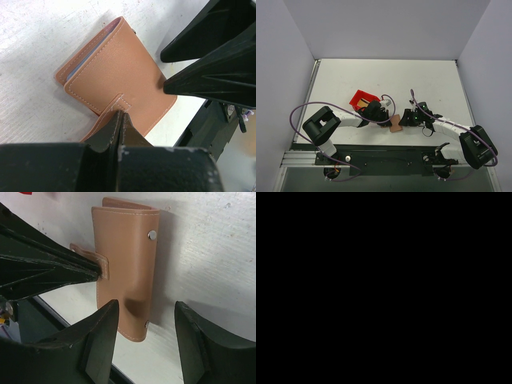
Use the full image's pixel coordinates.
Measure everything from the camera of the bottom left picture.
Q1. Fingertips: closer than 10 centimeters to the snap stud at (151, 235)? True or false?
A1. True

